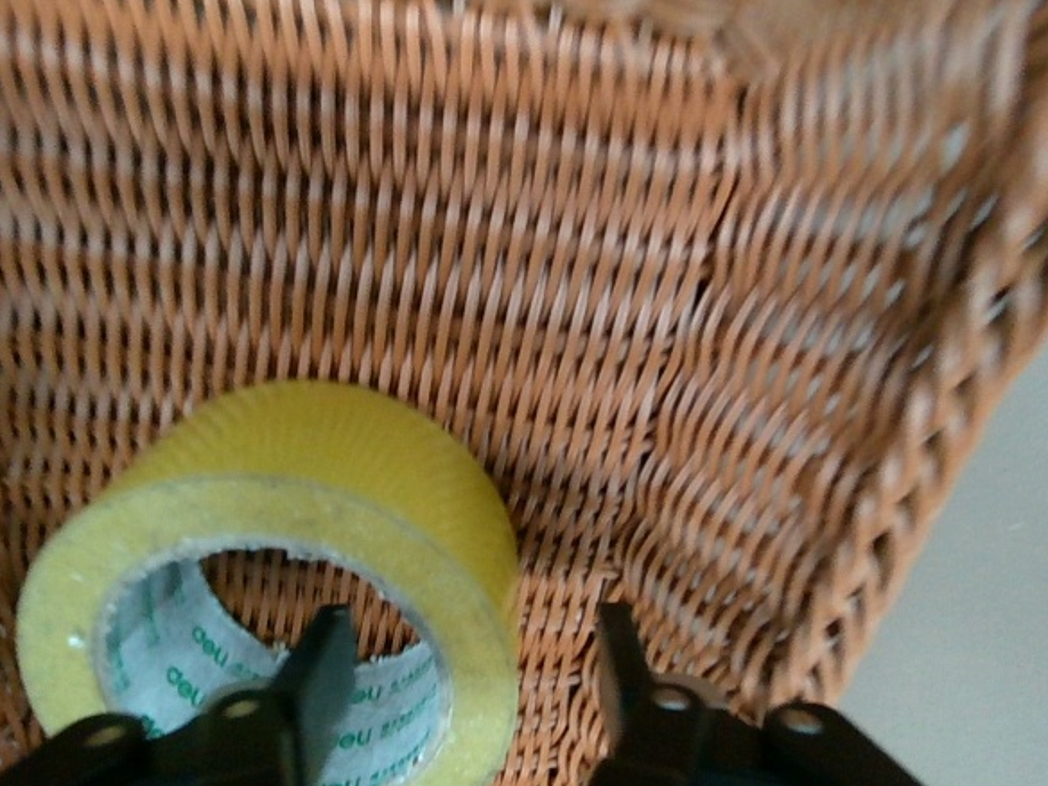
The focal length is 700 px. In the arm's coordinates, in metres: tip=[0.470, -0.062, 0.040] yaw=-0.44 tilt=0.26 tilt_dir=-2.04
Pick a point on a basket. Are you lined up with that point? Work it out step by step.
Basket: at (707, 232)
Going straight down, the gripper lands at: (473, 636)
Offset right in the image ≈ 0.057 m
Offset up in the image ≈ 0.089 m
Image right, in the arm's axes = (cos(yaw), sin(yaw)) = (cos(-0.44), sin(-0.44)) = (0.905, -0.426)
Image up, in the arm's axes = (-sin(yaw), cos(yaw)) = (0.426, 0.905)
Move = offset right × image right + offset up × image up = 0.057 × (0.905, -0.426) + 0.089 × (0.426, 0.905) = (0.089, 0.056) m
New position = tip + move = (0.470, -0.062) + (0.089, 0.056) = (0.559, -0.006) m
Distance to move = √(0.089² + 0.056²) = 0.105 m
Lined up (within 0.02 m)? 0.105 ≥ 0.02, so no
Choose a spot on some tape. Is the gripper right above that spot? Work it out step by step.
Tape: at (322, 471)
Going straight down, the gripper lands at: (473, 636)
Offset right in the image ≈ -0.028 m
Offset up in the image ≈ 0.049 m
Image right, in the arm's axes = (cos(yaw), sin(yaw)) = (cos(-0.44), sin(-0.44)) = (0.905, -0.426)
Image up, in the arm's axes = (-sin(yaw), cos(yaw)) = (0.426, 0.905)
Move = offset right × image right + offset up × image up = -0.028 × (0.905, -0.426) + 0.049 × (0.426, 0.905) = (-0.004, 0.056) m
New position = tip + move = (0.470, -0.062) + (-0.004, 0.056) = (0.466, -0.006) m
Distance to move = √((-0.004)² + 0.056²) = 0.056 m
Lined up (within 0.02 m)? 0.056 ≥ 0.02, so no
